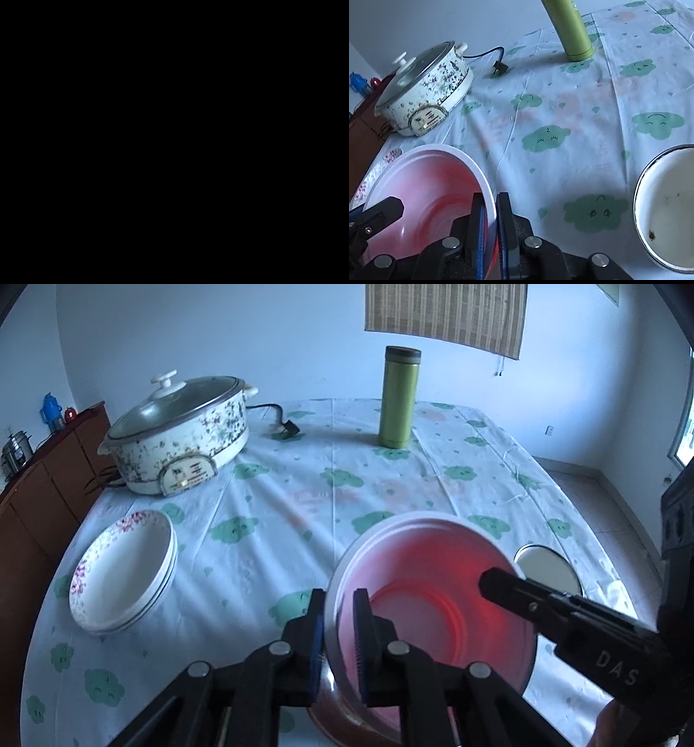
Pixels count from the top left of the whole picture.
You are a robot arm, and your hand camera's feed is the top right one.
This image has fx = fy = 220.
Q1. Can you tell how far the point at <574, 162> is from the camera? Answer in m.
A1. 0.259 m, roughly.

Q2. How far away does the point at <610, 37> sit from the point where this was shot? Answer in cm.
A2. About 41.8 cm from the camera.

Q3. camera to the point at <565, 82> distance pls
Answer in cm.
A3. 37.9 cm, roughly.

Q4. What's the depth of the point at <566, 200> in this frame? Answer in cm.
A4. 22.9 cm.

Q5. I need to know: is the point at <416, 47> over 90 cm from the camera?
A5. yes

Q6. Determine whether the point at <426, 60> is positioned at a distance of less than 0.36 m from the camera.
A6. no

